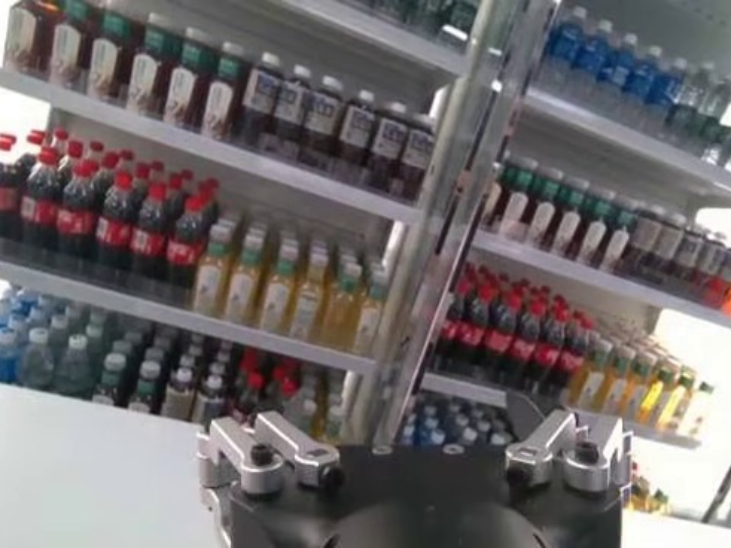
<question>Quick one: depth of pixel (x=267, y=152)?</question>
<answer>approx. 1048 mm</answer>
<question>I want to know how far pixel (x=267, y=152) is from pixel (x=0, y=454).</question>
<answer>approx. 752 mm</answer>
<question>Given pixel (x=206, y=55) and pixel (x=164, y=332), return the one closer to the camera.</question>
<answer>pixel (x=206, y=55)</answer>
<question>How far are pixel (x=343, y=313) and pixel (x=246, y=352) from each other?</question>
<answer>approx. 275 mm</answer>
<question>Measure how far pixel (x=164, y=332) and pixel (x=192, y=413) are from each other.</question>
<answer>approx. 259 mm</answer>
